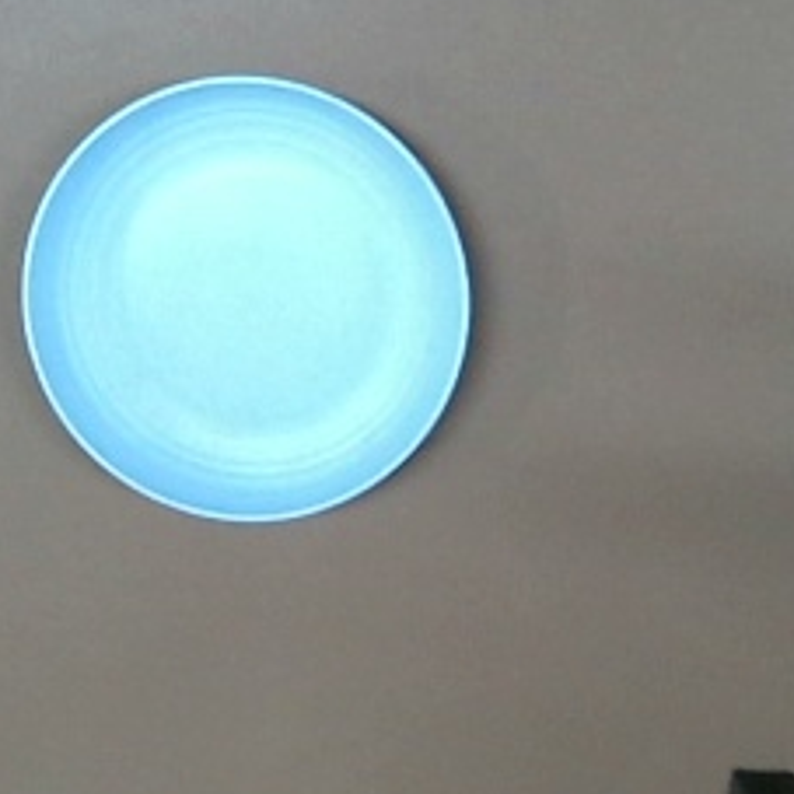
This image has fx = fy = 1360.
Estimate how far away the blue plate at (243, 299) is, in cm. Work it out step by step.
Actual size ≈ 20.1 cm
Opposite edges: (22, 300), (470, 300)
Size in pixels = 470 - 22 = 448 px
Distance = focal length * actual size / size in pixels = 1360 * 20.1 / 448 = 61.0 cm
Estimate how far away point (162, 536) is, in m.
0.648
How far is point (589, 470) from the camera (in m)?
0.631
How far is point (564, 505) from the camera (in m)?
0.635
